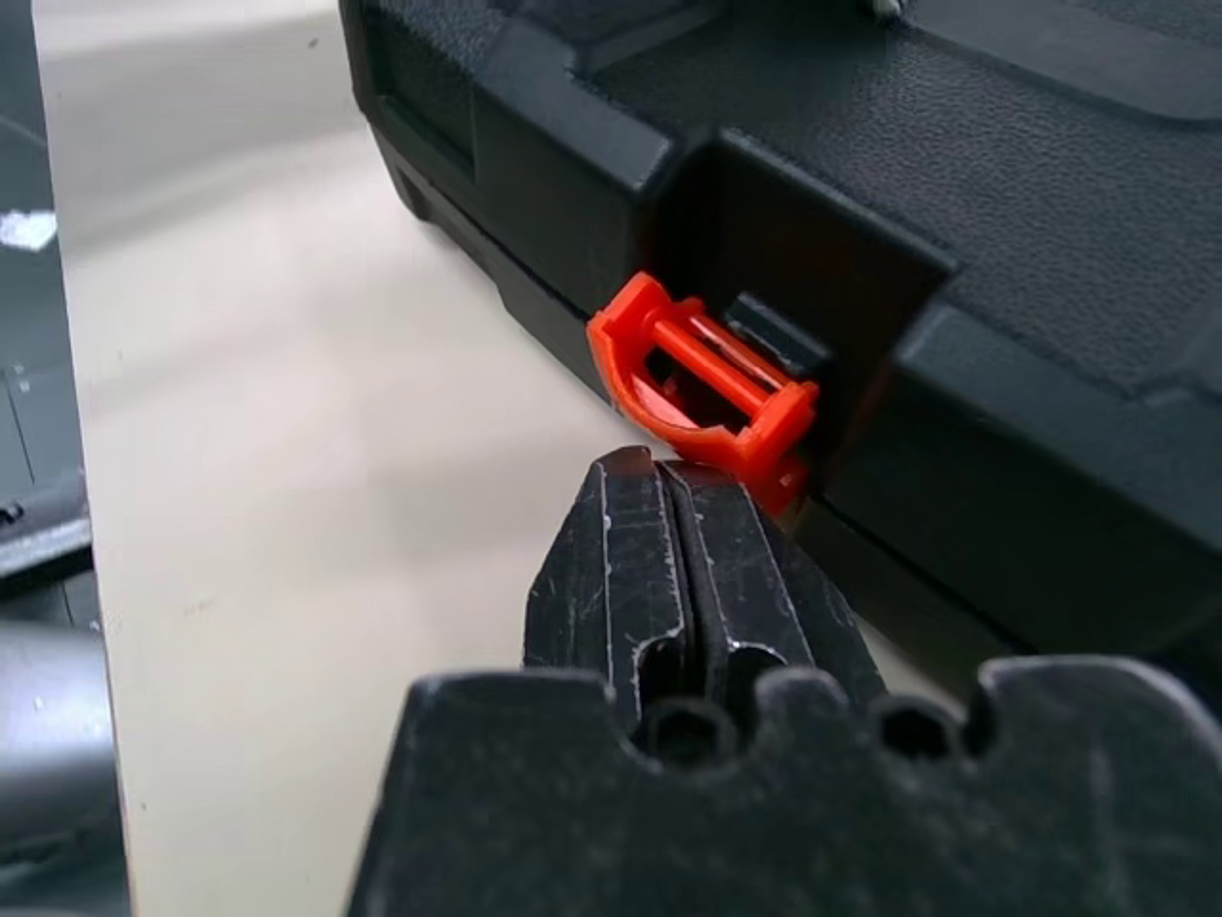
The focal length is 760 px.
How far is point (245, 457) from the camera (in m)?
0.140
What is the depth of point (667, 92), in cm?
10.1
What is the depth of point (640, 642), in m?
0.062
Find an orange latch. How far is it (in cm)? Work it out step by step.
Location: (707, 384)
Opposite edges: (599, 312), (804, 461)
Apparent size = sqrt((804 - 599)^2 + (461 - 312)^2) = 253 px
Physical size ≈ 3.5 cm
Depth = focal length * physical size / apparent size = 760 * 3.5 / 253 = 10.5 cm
